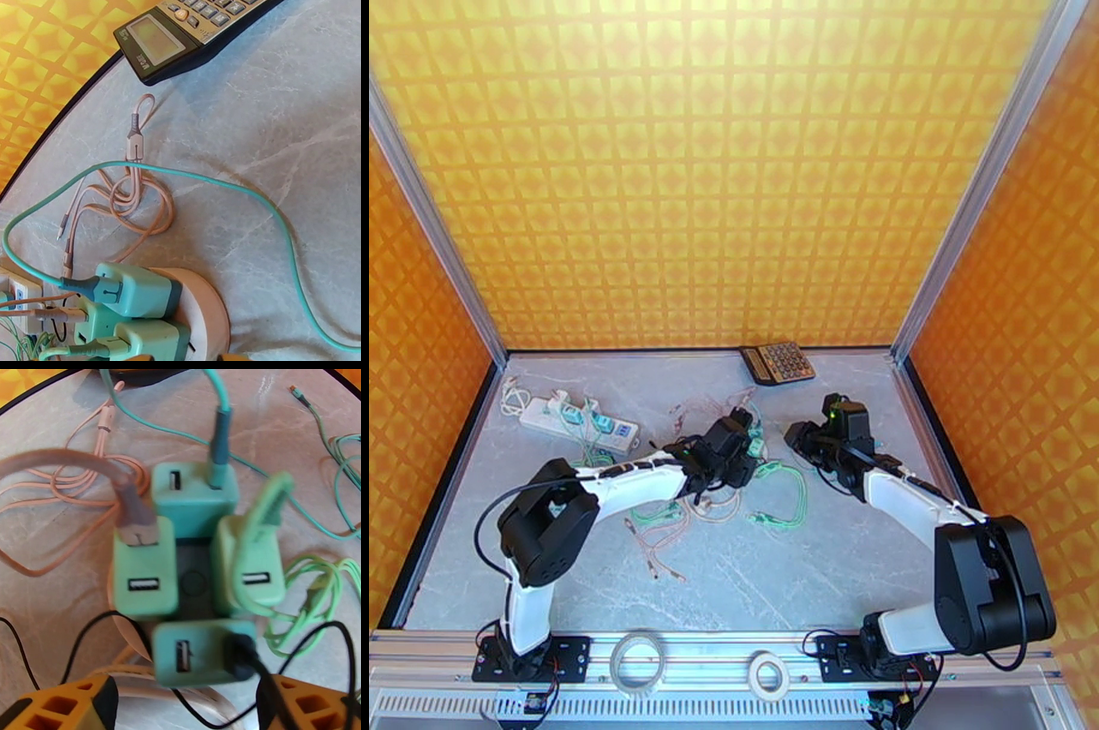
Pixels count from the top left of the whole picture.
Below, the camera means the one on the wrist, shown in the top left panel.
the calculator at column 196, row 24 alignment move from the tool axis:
right by 1.0 centimeters, up by 13.6 centimeters
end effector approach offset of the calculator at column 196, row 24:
23.1 centimeters
